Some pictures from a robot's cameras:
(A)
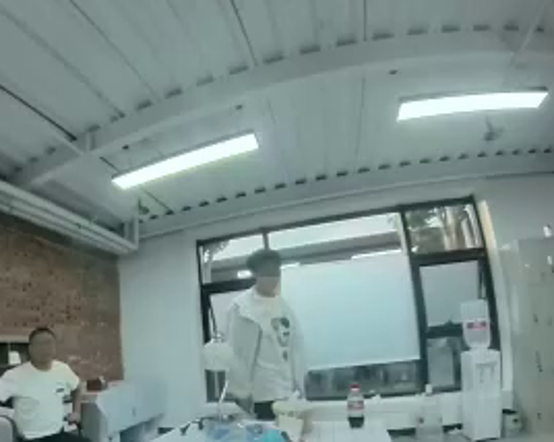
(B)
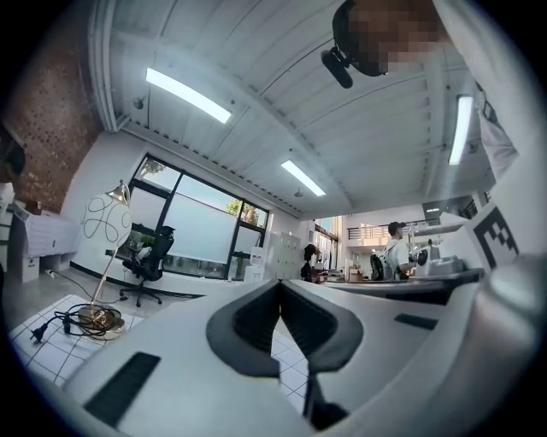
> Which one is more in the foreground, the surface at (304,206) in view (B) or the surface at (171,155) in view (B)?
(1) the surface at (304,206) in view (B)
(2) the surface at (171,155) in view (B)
2
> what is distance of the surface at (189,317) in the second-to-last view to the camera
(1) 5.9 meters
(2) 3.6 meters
2
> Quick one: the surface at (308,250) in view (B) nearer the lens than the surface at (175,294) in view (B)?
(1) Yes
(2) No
2
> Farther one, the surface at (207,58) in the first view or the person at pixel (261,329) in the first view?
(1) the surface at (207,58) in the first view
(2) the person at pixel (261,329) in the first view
1
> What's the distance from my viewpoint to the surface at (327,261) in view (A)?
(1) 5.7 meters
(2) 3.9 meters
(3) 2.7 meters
2
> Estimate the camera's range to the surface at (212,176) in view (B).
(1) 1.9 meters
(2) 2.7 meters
2
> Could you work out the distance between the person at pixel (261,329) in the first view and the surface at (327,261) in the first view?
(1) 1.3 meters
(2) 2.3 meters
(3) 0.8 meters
2
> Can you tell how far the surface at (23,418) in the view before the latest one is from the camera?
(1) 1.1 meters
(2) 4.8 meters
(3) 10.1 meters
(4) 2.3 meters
1
